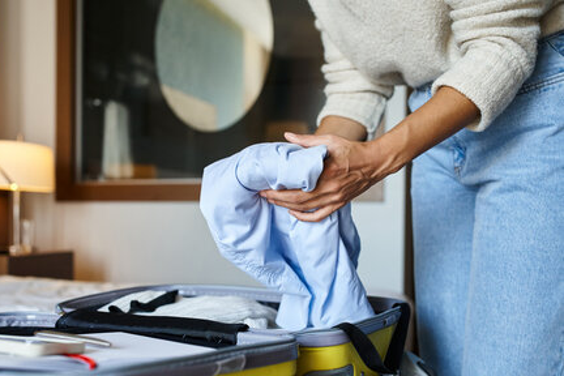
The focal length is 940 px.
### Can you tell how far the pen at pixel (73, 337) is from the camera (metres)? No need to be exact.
approximately 1.01 metres

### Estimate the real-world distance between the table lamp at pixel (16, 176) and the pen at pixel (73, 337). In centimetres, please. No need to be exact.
approximately 245 centimetres

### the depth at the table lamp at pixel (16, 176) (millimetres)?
approximately 3370 millimetres

